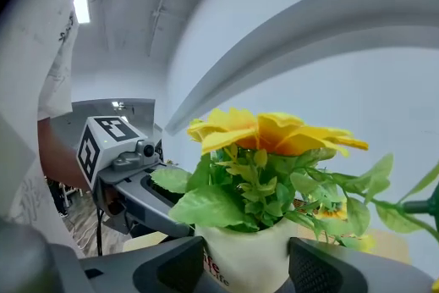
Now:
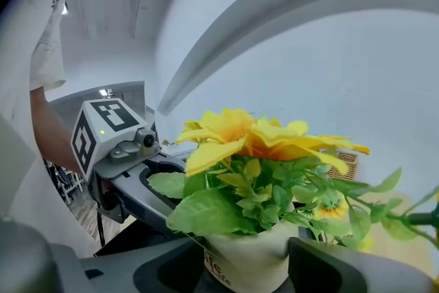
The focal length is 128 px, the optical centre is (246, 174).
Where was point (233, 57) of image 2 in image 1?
[241, 90]
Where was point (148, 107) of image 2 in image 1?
[156, 125]
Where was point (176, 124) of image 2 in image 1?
[182, 145]
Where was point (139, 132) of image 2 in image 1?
moved
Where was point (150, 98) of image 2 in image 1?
[159, 117]
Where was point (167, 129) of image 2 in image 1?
[173, 149]
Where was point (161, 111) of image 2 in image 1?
[169, 131]
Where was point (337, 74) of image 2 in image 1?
[338, 117]
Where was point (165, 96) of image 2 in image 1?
[174, 118]
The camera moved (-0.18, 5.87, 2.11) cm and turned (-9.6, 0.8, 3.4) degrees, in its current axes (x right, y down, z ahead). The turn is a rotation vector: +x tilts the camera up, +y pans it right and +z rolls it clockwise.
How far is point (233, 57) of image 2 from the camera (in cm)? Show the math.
Match in image 1: (241, 90)
Lens distortion: too large to triangulate
Estimated depth ≈ 57.8 cm
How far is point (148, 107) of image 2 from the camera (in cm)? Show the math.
Match in image 1: (156, 125)
Lens distortion: too large to triangulate
Estimated depth ≈ 192.5 cm
